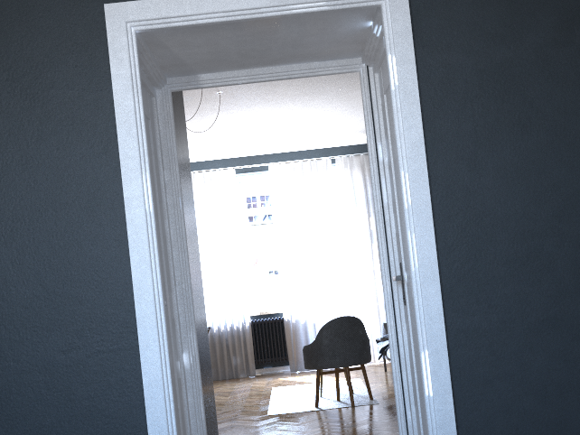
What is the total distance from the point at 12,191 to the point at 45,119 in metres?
0.31

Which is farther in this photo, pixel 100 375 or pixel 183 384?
pixel 183 384

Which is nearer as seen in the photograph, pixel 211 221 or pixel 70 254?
pixel 70 254

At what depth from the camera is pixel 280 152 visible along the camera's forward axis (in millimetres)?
10878

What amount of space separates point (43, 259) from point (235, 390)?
6.35 m

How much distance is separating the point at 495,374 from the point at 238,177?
27.3 feet

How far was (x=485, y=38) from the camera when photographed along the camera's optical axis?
318 centimetres

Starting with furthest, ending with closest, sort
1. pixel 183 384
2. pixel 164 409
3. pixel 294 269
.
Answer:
pixel 294 269
pixel 183 384
pixel 164 409

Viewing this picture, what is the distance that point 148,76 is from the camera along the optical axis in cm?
383

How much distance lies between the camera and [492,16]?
3.19 m

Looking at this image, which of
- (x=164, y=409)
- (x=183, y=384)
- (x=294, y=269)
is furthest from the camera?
(x=294, y=269)

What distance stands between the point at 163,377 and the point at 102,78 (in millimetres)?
1190

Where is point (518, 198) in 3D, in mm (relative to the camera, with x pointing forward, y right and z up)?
(3124, 886, 74)

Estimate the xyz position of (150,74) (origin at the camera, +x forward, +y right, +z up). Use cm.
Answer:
(380, -65, 67)

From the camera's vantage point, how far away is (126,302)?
309 cm

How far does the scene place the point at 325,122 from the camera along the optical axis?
9473 millimetres

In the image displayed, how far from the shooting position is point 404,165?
312 centimetres

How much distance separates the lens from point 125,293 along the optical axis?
309 centimetres

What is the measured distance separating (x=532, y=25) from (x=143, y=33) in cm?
158

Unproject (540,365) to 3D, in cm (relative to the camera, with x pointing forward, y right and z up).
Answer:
(307, 97, -57)

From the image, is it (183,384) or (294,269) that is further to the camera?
(294,269)

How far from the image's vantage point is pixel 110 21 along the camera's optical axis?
316 centimetres

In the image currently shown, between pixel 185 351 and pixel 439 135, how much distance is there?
5.56 ft
